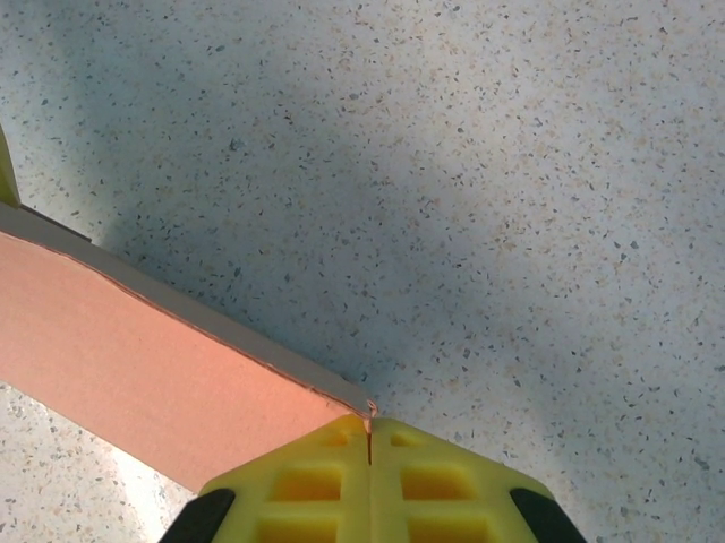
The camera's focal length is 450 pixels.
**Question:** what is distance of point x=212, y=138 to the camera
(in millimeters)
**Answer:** 247 mm

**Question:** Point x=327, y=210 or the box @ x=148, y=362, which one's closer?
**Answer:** the box @ x=148, y=362

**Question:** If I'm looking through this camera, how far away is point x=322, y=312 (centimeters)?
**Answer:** 22.6 cm

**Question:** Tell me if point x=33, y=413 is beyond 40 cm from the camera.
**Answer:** no

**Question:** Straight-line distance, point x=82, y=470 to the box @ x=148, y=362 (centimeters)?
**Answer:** 14.2 cm

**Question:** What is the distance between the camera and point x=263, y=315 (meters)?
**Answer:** 0.226 m

